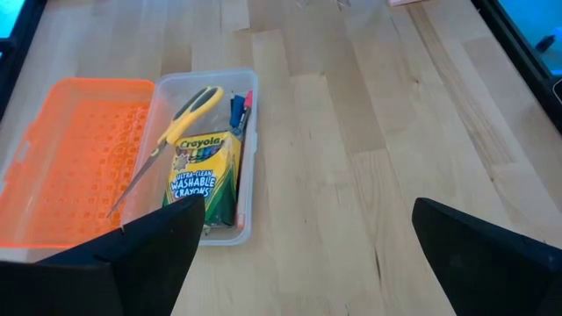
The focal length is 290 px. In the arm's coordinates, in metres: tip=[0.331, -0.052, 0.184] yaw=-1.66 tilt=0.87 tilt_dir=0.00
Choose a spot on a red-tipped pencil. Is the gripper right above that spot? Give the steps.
Red-tipped pencil: at (248, 99)
Spot straight below the gripper: (316, 277)
Gap right in the picture ≈ -0.071 m
Gap up in the picture ≈ 0.203 m
Picture right, in the arm's axes = (cos(yaw), sin(yaw)) = (cos(-1.66), sin(-1.66)) = (-0.089, -0.996)
Picture up, in the arm's axes = (-sin(yaw), cos(yaw)) = (0.996, -0.089)
Move = gap right × picture right + gap up × picture up = -0.071 × (-0.089, -0.996) + 0.203 × (0.996, -0.089) = (0.209, 0.053) m
Goal = tip + move = (0.331, -0.052) + (0.209, 0.053) = (0.540, 0.001) m
Distance to move = √(0.209² + 0.053²) = 0.216 m
Lined up (within 0.02 m)? 0.216 ≥ 0.02, so no
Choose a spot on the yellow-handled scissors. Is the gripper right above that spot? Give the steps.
Yellow-handled scissors: at (180, 118)
Spot straight below the gripper: (316, 277)
Gap right in the picture ≈ -0.152 m
Gap up in the picture ≈ 0.176 m
Picture right, in the arm's axes = (cos(yaw), sin(yaw)) = (cos(-1.66), sin(-1.66)) = (-0.089, -0.996)
Picture up, in the arm's axes = (-sin(yaw), cos(yaw)) = (0.996, -0.089)
Move = gap right × picture right + gap up × picture up = -0.152 × (-0.089, -0.996) + 0.176 × (0.996, -0.089) = (0.189, 0.136) m
Goal = tip + move = (0.331, -0.052) + (0.189, 0.136) = (0.520, 0.084) m
Distance to move = √(0.189² + 0.136²) = 0.233 m
Lined up (within 0.02 m)? 0.233 ≥ 0.02, so no
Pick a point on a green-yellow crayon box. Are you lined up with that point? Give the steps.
Green-yellow crayon box: at (203, 175)
Spot straight below the gripper: (316, 277)
Gap right in the picture ≈ -0.109 m
Gap up in the picture ≈ 0.093 m
Picture right, in the arm's axes = (cos(yaw), sin(yaw)) = (cos(-1.66), sin(-1.66)) = (-0.089, -0.996)
Picture up, in the arm's axes = (-sin(yaw), cos(yaw)) = (0.996, -0.089)
Move = gap right × picture right + gap up × picture up = -0.109 × (-0.089, -0.996) + 0.093 × (0.996, -0.089) = (0.102, 0.100) m
Goal = tip + move = (0.331, -0.052) + (0.102, 0.100) = (0.433, 0.048) m
Distance to move = √(0.102² + 0.100²) = 0.143 m
Lined up (within 0.02 m)? 0.143 ≥ 0.02, so no
